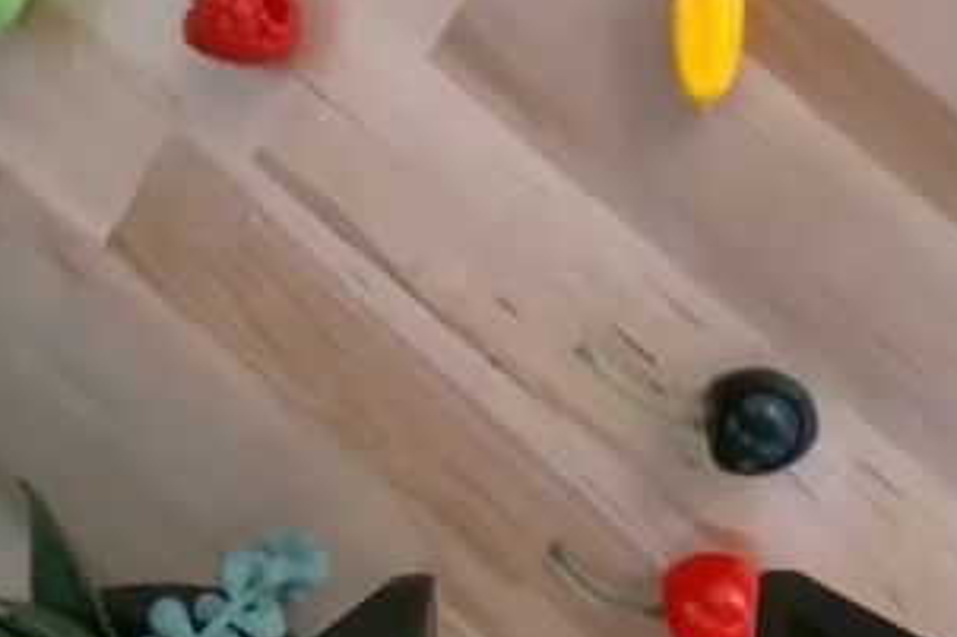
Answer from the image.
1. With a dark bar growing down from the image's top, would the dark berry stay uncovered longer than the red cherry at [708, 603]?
No
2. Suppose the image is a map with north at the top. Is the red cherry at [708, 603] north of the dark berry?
No
